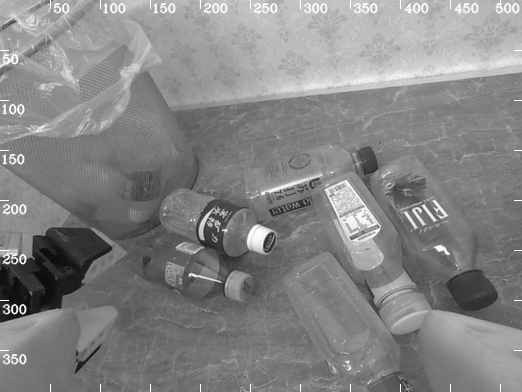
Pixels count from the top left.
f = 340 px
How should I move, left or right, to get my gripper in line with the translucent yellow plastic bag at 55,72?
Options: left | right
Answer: left
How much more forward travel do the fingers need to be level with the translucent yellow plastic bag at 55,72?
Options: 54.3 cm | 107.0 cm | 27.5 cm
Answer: 27.5 cm
